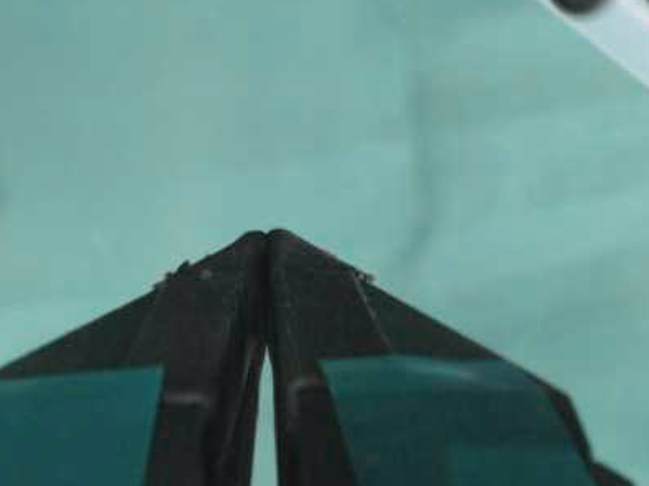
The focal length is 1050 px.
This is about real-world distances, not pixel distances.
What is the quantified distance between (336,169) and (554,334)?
0.474 feet

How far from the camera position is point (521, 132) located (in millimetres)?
446

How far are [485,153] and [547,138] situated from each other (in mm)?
28

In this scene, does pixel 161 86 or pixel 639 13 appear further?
pixel 161 86

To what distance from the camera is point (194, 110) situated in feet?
1.34

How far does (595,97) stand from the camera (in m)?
0.45

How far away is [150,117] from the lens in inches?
16.02

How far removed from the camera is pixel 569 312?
50.0 centimetres

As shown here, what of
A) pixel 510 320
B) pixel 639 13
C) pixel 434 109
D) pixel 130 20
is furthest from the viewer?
pixel 510 320

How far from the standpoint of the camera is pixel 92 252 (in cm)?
43.0

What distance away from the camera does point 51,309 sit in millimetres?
439

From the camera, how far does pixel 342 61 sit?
16.25 inches

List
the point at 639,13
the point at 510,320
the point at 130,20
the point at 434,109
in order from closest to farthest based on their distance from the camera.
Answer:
the point at 639,13
the point at 130,20
the point at 434,109
the point at 510,320

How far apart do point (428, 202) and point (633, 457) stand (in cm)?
19.7

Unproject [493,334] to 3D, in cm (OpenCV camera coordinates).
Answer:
(7.9, 4.3, 49.6)

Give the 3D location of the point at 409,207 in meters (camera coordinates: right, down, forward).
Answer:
(0.037, -0.015, 0.452)

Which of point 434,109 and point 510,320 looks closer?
point 434,109

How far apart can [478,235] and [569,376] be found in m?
0.10

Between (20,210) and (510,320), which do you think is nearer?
(20,210)

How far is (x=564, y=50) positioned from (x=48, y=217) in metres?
0.22

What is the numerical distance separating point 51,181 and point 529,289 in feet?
0.73

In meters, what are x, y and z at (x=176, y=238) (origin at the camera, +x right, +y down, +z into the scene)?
(-0.062, -0.002, 0.435)

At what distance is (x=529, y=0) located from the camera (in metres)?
0.42
